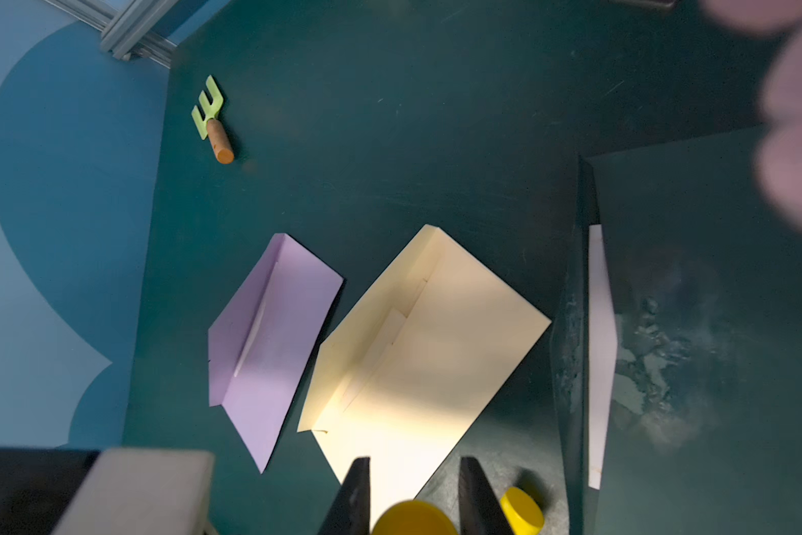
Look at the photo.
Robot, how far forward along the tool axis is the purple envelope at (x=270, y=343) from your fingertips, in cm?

roughly 25.8 centimeters

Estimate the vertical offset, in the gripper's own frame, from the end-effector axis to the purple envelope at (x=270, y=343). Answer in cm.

14.1 centimeters down

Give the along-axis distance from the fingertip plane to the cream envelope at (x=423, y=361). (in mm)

roughly 160 millimeters

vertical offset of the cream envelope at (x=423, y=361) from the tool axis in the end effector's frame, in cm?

8.6 centimeters down

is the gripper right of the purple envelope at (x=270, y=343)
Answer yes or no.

yes

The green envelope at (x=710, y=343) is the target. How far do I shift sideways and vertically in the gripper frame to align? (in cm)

15.8 centimeters right, then 2.0 centimeters down

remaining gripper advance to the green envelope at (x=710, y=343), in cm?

roughly 9.0 centimeters

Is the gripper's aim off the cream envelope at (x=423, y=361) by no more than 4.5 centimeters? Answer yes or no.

no

